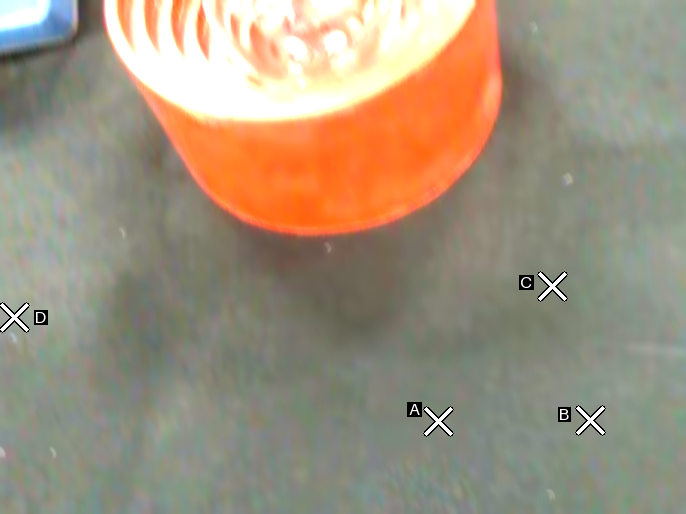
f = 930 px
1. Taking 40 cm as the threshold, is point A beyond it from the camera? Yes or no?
no
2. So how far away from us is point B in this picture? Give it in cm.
20.4 cm
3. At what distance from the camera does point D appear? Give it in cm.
24.6 cm
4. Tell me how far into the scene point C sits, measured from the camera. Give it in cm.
22.1 cm
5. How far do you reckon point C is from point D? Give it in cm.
13.7 cm
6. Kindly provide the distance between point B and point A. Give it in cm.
3.4 cm
